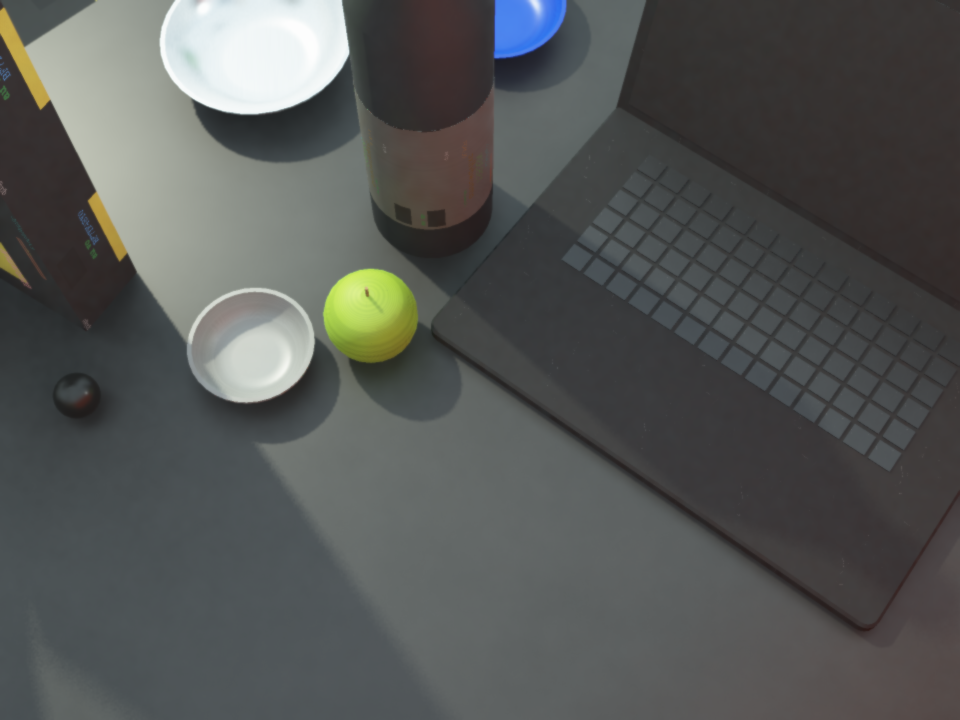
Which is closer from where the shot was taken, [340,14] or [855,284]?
[855,284]

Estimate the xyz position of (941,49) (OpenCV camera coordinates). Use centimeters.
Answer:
(27.5, -18.5, 75.7)

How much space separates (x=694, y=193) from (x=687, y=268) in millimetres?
62

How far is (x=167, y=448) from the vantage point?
0.850 m

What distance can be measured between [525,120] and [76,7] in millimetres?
1468

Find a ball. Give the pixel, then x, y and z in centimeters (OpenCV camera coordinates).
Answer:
(76, 395), at (-26.5, 2.3, 83.5)

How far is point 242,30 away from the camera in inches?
39.16

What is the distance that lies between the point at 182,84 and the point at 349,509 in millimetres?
346

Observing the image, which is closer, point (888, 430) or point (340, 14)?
point (888, 430)

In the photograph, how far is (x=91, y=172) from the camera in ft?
3.096

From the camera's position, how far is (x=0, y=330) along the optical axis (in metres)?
0.888

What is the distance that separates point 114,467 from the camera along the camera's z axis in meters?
0.845

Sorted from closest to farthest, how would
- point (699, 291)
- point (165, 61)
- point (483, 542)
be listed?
point (483, 542) → point (699, 291) → point (165, 61)

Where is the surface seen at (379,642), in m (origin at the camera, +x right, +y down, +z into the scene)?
(-0.063, 0.177, 0.795)

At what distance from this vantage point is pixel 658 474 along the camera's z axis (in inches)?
32.65

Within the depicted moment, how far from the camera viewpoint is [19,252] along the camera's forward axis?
2.665ft

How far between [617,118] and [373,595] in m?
0.397

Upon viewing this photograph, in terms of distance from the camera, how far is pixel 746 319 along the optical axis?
876 millimetres
